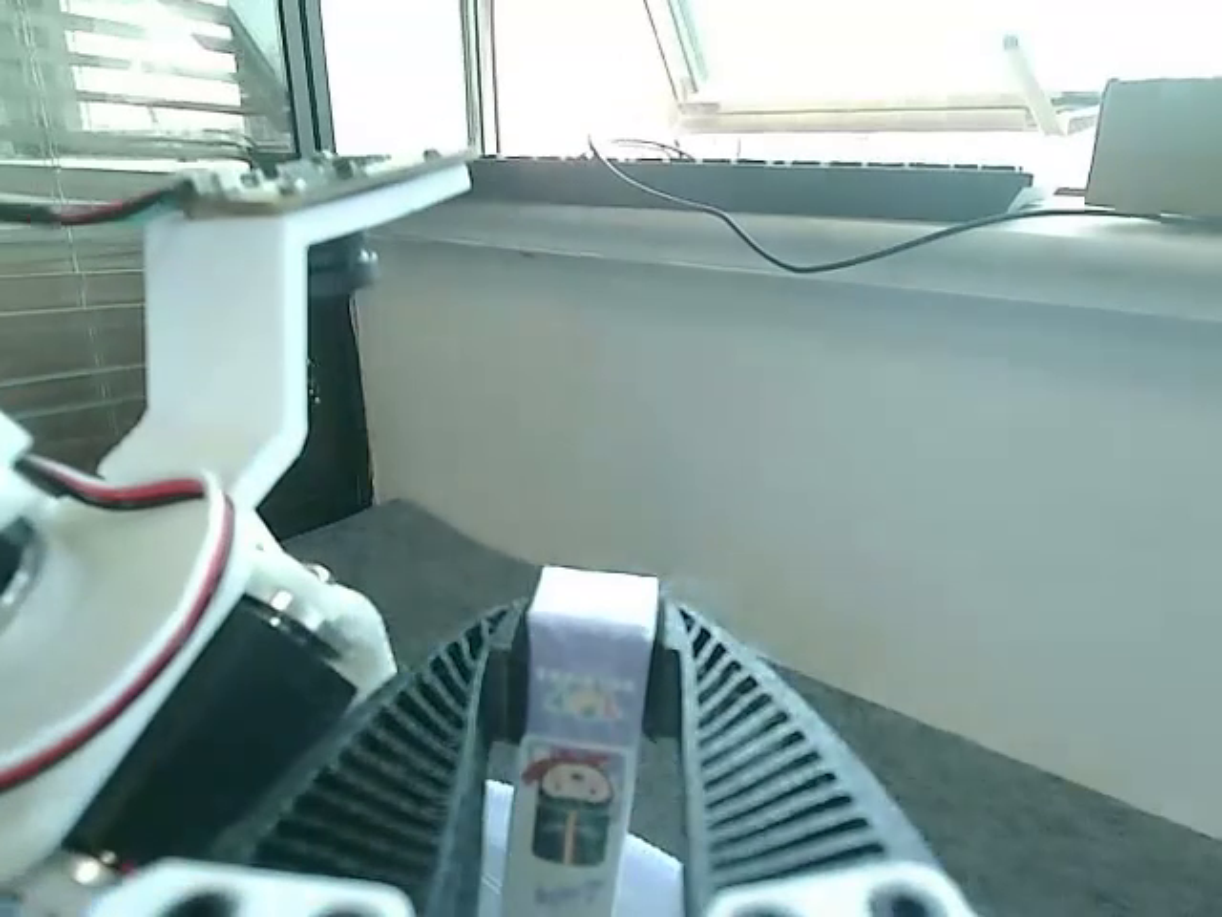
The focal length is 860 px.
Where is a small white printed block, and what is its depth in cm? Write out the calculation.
Pixel: (577, 747)
Endpoints: (520, 739), (636, 754)
Span in pixels = sqrt((636 - 520)**2 + (754 - 739)**2) = 117 px
Actual span ~ 1.6 cm
Depth = focal length * actual span / span in pixels = 860 * 1.6 / 117 = 11.8 cm
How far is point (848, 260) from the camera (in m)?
0.352
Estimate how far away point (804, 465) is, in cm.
47.9
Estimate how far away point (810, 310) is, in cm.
43.6
